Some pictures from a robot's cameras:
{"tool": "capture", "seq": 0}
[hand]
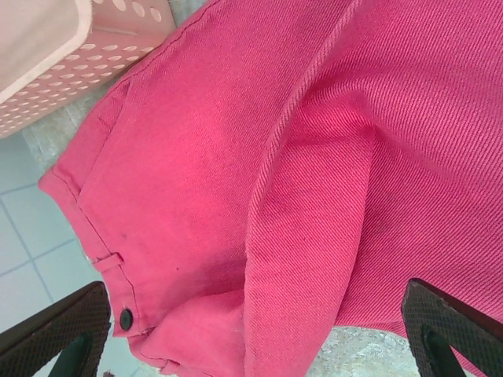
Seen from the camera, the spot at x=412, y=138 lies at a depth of 0.14 meters.
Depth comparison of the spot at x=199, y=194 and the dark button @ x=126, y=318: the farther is the dark button @ x=126, y=318.
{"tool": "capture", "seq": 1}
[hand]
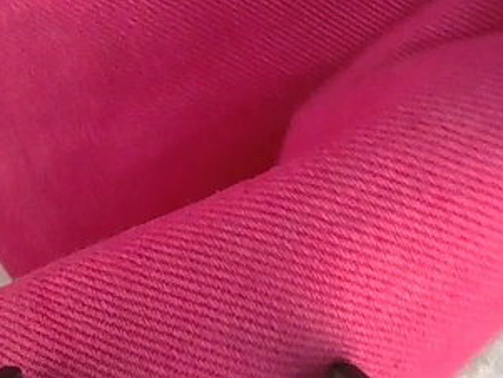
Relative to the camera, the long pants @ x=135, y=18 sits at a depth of 0.15 meters.
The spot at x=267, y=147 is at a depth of 0.16 meters.
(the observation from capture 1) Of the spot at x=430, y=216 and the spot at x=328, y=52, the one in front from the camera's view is the spot at x=430, y=216.
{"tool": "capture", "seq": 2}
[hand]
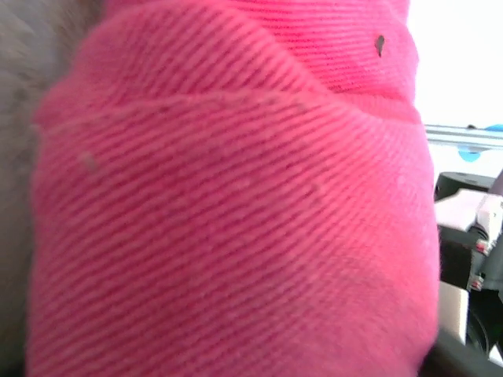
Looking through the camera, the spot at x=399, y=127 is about 0.07 meters away.
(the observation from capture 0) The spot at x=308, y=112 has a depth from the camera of 0.16 meters.
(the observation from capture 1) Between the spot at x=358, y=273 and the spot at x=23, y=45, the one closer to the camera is the spot at x=358, y=273.
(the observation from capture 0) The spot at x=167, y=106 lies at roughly 0.23 meters from the camera.
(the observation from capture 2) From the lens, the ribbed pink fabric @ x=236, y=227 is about 0.05 meters away.
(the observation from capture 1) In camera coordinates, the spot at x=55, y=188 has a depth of 0.16 meters.
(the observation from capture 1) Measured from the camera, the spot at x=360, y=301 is 0.11 meters away.
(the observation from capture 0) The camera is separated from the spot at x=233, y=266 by 0.25 meters.
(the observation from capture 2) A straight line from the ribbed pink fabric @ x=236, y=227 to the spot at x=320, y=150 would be 0.02 meters long.
